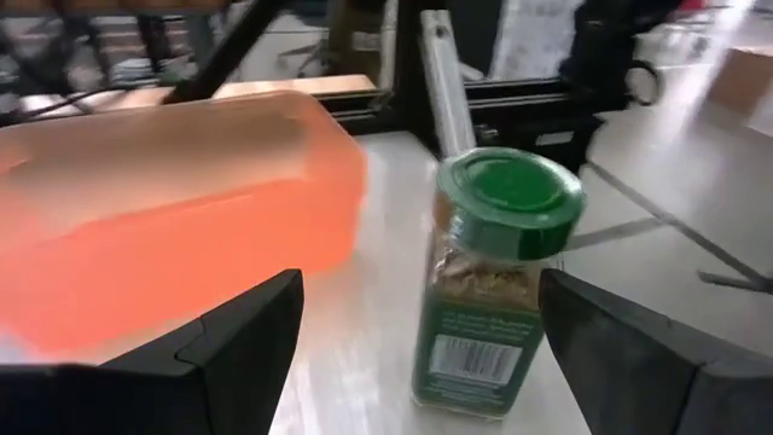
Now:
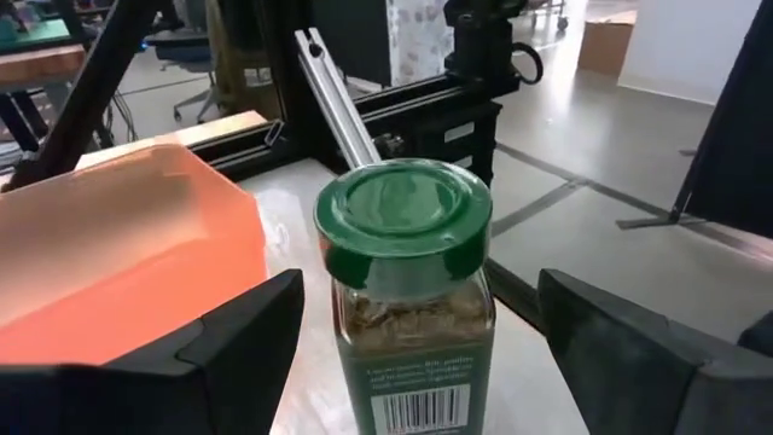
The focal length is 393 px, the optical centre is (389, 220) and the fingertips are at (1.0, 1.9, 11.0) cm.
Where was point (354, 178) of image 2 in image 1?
[474, 154]
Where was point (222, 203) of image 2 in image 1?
[330, 153]
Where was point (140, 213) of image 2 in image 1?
[258, 145]
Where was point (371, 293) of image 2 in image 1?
[465, 247]
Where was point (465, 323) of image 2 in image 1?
[532, 297]
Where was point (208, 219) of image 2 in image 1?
[312, 164]
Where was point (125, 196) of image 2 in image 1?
[250, 128]
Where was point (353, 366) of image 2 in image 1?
[431, 303]
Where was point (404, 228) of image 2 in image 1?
[506, 203]
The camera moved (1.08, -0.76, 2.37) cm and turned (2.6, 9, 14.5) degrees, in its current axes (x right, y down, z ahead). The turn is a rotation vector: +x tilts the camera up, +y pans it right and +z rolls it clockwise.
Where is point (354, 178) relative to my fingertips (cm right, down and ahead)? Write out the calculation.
In image 1: (474, 154)
Lens distortion: small
Corrected for the turn = (474, 154) rotated by (-2.6, -9, -14.5) degrees = (395, 162)
Disparity in x = 395 - 354 = 41 px
Pixels from centre = 395 - 389 = 6 px
Depth = (focal length · move right - pixels from centre · move ahead) / disparity = (393 · 1.08 - 6 · 2.37) / 41 = (424.44 - 14.22) / 41 = 410.22 / 41 = 10.0 cm
Right of the camera = (x - centre x) · depth / focal length = (354 - 389) · 10.0 / 393 = -0.9 cm
Down from the camera = (y - centre y) · depth / focal length = (178 - 220) · 10.0 / 393 = -1.1 cm
Offset = (right, down, depth) - fingertips = (-0.9, -1.1, 10.0) - (1.0, 1.9, 11.0) = (-1.9, -3.0, -1.0) cm
Would the fingertips close on that exact spot? no
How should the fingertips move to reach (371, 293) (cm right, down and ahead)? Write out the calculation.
In image 1: (465, 247)
Lens distortion: small
Corrected for the turn = (465, 247) rotated by (-2.6, -9, -14.5) degrees = (410, 252)
Disparity in y = 252 - 293 = -41 px
Pixels from centre = 252 - 220 = 32 px
Depth = (focal length · move down - pixels from centre · move ahead) / disparity = (393 · (-0.76) - 32 · 2.37) / (-41) = (-298.68 - 75.84) / (-41) = -374.52 / (-41) = 9.1 cm
Right of the camera = (x - centre x) · depth / focal length = (371 - 389) · 9.1 / 393 = -0.4 cm
Down from the camera = (y - centre y) · depth / focal length = (293 - 220) · 9.1 / 393 = 1.7 cm
Offset = (right, down, depth) - fingertips = (-0.4, 1.7, 9.1) - (1.0, 1.9, 11.0) = (-1.4, -0.2, -1.9) cm
Would the fingertips close on that exact spot? yes
